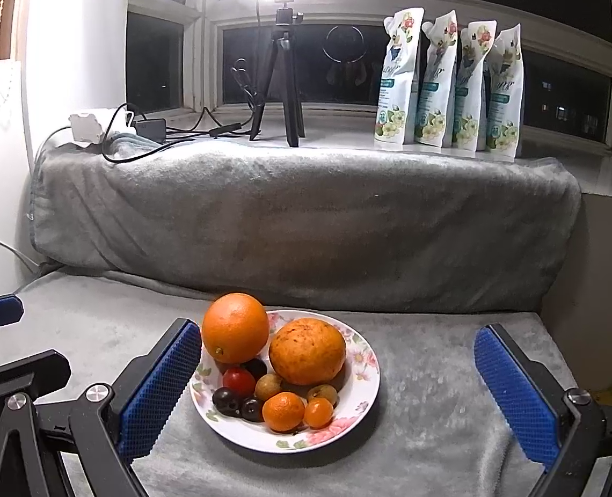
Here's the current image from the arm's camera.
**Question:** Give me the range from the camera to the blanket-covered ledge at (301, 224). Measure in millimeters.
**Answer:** 371

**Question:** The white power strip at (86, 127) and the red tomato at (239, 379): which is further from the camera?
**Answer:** white power strip

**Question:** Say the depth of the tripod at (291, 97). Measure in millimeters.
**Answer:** 425

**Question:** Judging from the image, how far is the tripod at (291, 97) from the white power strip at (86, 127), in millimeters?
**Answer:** 333

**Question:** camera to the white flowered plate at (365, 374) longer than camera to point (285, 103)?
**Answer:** no

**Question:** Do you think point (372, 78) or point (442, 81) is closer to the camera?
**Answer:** point (442, 81)

